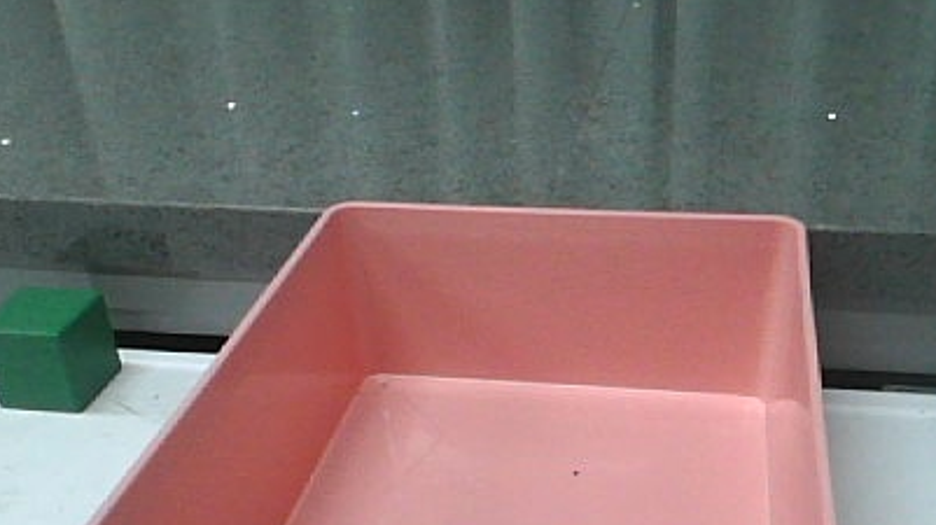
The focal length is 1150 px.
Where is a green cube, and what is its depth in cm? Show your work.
Position in the image: (50, 353)
Edges: (47, 288), (47, 409)
Size in pixels = 409 - 288 = 121 px
Actual size ≈ 6.7 cm
Depth = focal length * actual size / size in pixels = 1150 * 6.7 / 121 = 63.7 cm
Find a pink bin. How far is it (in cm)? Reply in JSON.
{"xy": [458, 395], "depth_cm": 61.2}
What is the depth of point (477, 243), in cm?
57.8
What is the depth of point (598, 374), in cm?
60.9
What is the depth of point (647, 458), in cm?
56.0
